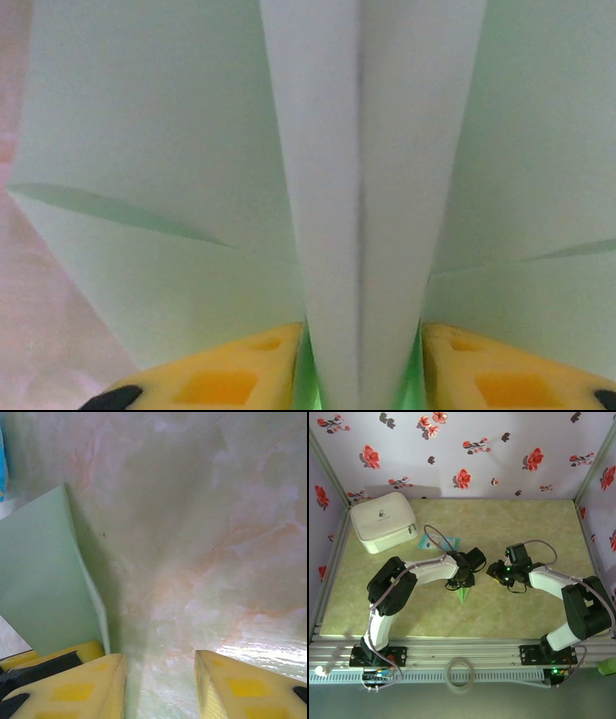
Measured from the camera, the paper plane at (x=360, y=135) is three inches away.
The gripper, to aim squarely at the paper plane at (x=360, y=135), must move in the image up.
